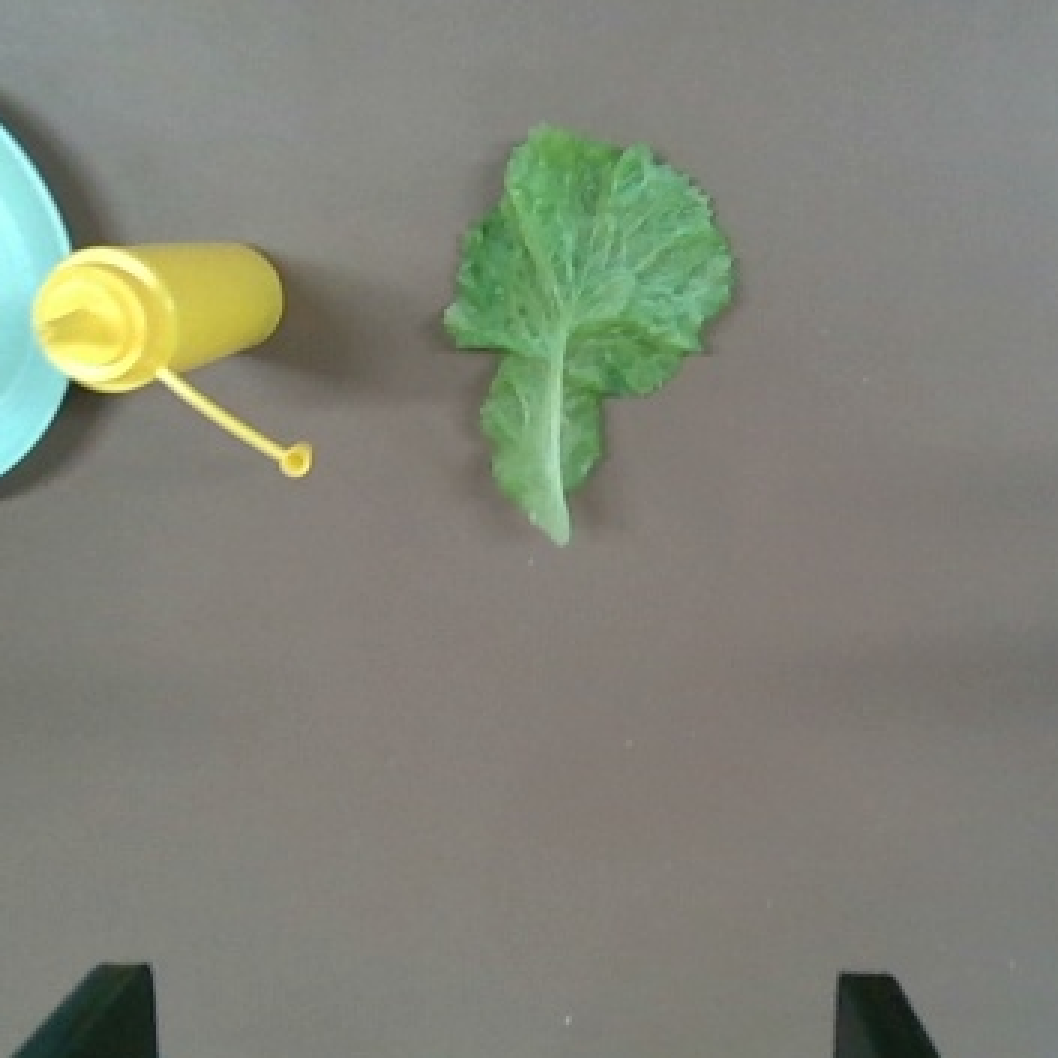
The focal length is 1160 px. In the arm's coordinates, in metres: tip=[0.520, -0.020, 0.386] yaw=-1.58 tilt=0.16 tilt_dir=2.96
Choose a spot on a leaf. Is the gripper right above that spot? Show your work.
Leaf: pixel (597, 271)
Where the gripper would land: (572, 485)
Offset right in the image ~ 0.012 m
Offset up in the image ~ 0.093 m
Image right, in the arm's axes = (cos(yaw), sin(yaw)) = (cos(-1.58), sin(-1.58)) = (-0.009, -1.000)
Image up, in the arm's axes = (-sin(yaw), cos(yaw)) = (1.000, -0.009)
Move = offset right * image right + offset up * image up = 0.012 * (-0.009, -1.000) + 0.093 * (1.000, -0.009) = (0.093, -0.013) m
Target = tip + move = (0.520, -0.020) + (0.093, -0.013) = (0.613, -0.033) m
Length of the move = sqrt(0.093**2 + (-0.013)**2) = 0.094 m
Lined up (within 0.02 m)? 0.094 >= 0.02, so no
